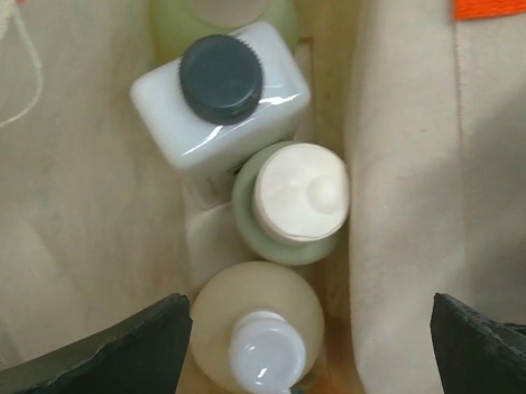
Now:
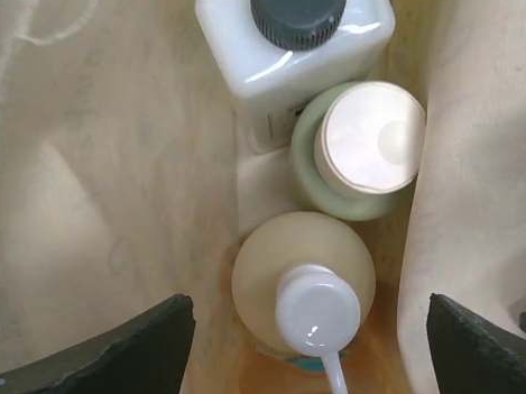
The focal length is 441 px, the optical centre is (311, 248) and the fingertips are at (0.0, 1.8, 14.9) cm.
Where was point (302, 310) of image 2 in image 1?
[252, 354]
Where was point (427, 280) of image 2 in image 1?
[376, 313]
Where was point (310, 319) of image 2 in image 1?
[260, 362]
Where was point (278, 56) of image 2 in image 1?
[209, 130]
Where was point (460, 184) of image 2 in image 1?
[392, 228]
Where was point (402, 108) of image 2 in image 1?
[325, 164]
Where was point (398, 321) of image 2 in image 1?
[355, 353]
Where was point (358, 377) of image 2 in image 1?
out of view
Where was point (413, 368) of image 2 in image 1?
out of view
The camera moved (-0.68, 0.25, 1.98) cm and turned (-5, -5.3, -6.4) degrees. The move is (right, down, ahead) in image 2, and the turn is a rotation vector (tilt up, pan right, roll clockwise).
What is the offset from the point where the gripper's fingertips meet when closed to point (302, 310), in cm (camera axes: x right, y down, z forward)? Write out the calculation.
Match in image 1: (252, 354)
Lens distortion: small
With the camera's turn undone = (252, 354) rotated by (5, 5.3, 6.4) degrees = (285, 309)
Disparity in x = 285 − 302 = -17 px
Pixels from centre = 285 − 311 = -26 px
Depth = (focal length × move right − pixels from centre × move ahead) ÷ disparity = (441 × (-0.68) − (-26) × 1.98) ÷ (-17) = (-299.88 − (-51.48)) ÷ (-17) = -248.4 ÷ (-17) = 14.6 cm
Right of the camera = (x − centre x) × depth ÷ focal length = (302 − 311) × 14.6 ÷ 441 = -0.3 cm
Down from the camera = (y − centre y) × depth ÷ focal length = (310 − 248) × 14.6 ÷ 441 = 2.1 cm
Offset = (right, down, depth) − fingertips = (-0.3, 2.1, 14.6) − (0.0, 1.8, 14.9) = (-0.3, 0.3, -0.3) cm
If I closed now, would that point be between the fingertips? yes
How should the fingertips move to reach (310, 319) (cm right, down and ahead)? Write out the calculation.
Match in image 1: (260, 362)
Lens distortion: small
With the camera's turn undone = (260, 362) rotated by (5, 5.3, 6.4) degrees = (292, 317)
Disparity in x = 292 − 310 = -18 px
Pixels from centre = 292 − 311 = -19 px
Depth = (focal length × move right − pixels from centre × move ahead) ÷ disparity = (441 × (-0.68) − (-19) × 1.98) ÷ (-18) = (-299.88 − (-37.62)) ÷ (-18) = -262.26 ÷ (-18) = 14.6 cm
Right of the camera = (x − centre x) × depth ÷ focal length = (310 − 311) × 14.6 ÷ 441 = 0.0 cm
Down from the camera = (y − centre y) × depth ÷ focal length = (319 − 248) × 14.6 ÷ 441 = 2.4 cm
Offset = (right, down, depth) − fingertips = (0.0, 2.4, 14.6) − (0.0, 1.8, 14.9) = (0.0, 0.6, -0.3) cm
If I closed now, would that point be between the fingertips? yes
